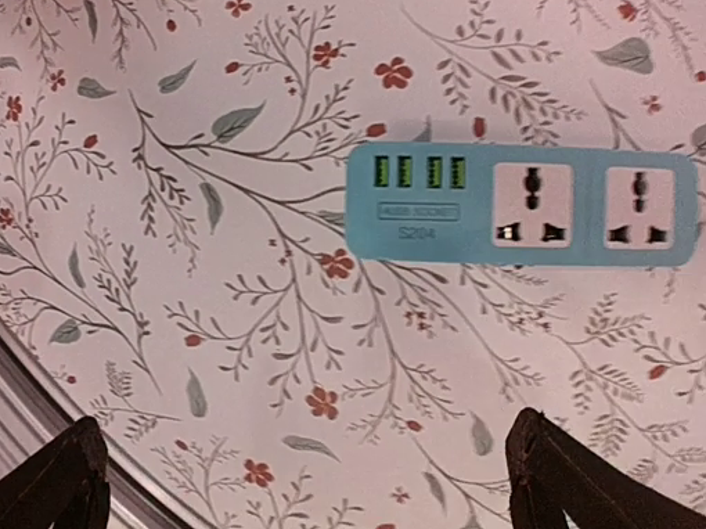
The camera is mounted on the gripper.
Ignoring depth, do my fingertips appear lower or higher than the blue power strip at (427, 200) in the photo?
lower

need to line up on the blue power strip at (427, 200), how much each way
right by 50 mm / up by 10 mm

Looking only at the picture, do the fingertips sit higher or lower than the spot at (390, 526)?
higher

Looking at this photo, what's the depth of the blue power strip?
186 mm

